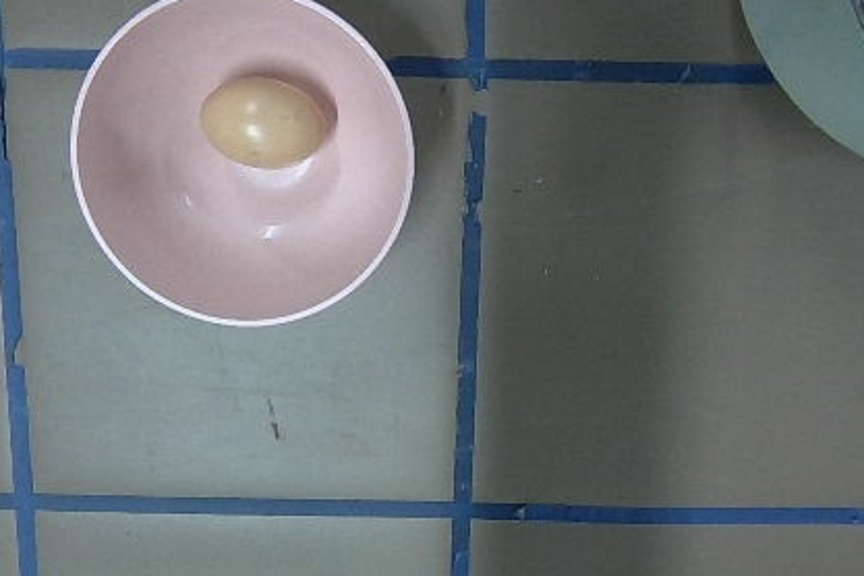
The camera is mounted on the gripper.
the egg seen at (262, 121) measured width: 4 cm
the bowl seen at (164, 226) distance from viewpoint: 47 cm
the egg seen at (262, 121) long side: 6 cm
distance from camera to the egg seen at (262, 121): 45 cm
